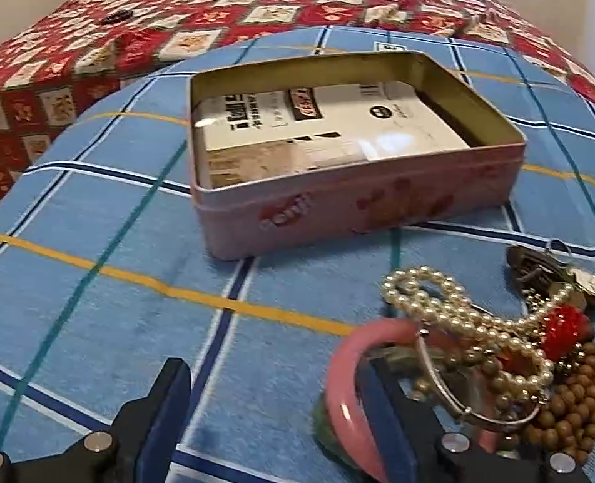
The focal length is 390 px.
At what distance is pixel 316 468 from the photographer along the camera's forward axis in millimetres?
127

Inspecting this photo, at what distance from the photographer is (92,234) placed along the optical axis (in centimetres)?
20.6

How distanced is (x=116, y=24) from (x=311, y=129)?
2.204 feet

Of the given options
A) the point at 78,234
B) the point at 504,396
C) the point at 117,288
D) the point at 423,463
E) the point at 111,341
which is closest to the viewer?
the point at 423,463

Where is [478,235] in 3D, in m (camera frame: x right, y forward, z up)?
(0.108, 0.212, 0.005)

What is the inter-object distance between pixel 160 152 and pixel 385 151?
0.164 metres

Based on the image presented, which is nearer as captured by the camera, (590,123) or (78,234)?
(78,234)

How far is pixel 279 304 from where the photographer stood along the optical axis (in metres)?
0.184

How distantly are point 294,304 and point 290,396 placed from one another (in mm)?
48

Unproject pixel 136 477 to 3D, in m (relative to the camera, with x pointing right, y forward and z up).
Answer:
(-0.033, 0.063, -0.048)

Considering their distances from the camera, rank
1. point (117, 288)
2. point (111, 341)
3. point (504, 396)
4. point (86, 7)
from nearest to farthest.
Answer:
point (504, 396)
point (111, 341)
point (117, 288)
point (86, 7)

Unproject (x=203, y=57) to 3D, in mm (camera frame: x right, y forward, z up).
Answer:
(-100, 380, 203)

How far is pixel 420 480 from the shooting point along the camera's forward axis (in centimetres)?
6.4

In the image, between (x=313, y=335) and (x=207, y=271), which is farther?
(x=207, y=271)

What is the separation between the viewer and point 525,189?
240 millimetres

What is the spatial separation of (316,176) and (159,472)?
0.462 ft

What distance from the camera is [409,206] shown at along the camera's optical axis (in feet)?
0.685

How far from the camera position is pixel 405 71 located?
0.309 m

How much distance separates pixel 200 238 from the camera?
0.214 metres

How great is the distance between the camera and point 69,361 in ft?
0.485

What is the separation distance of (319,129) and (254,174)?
0.070 metres

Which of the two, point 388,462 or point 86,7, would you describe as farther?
point 86,7

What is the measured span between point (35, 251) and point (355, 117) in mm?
251
